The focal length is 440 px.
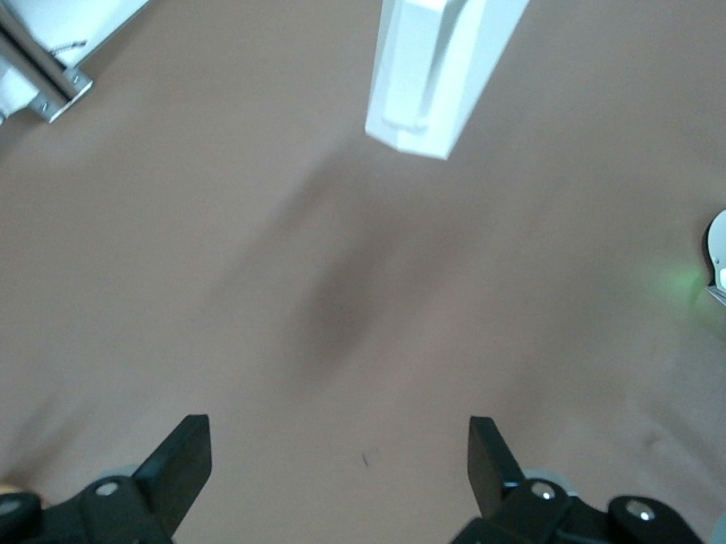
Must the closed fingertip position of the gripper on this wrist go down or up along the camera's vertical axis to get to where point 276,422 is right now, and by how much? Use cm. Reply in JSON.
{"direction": "down", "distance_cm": 13.9}

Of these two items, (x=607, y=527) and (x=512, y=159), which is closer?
(x=607, y=527)

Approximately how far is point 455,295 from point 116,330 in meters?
0.483

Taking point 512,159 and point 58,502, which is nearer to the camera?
point 58,502

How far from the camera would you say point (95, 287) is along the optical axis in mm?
595

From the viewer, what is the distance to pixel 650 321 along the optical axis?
71.7cm

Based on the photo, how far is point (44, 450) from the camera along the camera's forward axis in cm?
55.9

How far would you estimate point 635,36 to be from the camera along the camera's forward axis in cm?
79.0

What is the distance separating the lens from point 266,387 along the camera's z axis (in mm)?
611

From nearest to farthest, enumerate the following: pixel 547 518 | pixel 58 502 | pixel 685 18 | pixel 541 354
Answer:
1. pixel 547 518
2. pixel 58 502
3. pixel 541 354
4. pixel 685 18

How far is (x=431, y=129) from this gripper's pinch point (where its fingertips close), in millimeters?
260

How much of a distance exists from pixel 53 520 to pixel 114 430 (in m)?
0.561

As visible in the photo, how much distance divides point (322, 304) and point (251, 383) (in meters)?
0.148

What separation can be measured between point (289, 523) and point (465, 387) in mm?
310

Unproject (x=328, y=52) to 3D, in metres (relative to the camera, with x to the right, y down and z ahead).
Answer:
(-0.061, -0.356, 0.693)

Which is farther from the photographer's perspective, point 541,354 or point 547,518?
point 541,354

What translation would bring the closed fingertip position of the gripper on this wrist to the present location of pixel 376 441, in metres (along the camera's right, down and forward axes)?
(0.024, 0.172, 0.460)

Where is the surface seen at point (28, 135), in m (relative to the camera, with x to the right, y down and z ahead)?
(-0.471, -0.198, 0.608)

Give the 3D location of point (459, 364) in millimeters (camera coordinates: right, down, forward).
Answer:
(140, 131, 657)

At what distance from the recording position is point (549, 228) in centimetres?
71.1

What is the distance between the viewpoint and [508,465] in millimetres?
118

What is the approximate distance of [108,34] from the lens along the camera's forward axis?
0.644 meters

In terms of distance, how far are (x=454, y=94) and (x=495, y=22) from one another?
2.56 inches

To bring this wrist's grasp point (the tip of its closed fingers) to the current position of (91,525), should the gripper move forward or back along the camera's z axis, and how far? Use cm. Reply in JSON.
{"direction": "back", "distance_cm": 7.2}

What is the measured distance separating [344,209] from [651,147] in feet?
1.825

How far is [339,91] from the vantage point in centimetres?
68.7

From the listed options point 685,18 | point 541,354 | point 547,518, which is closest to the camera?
point 547,518
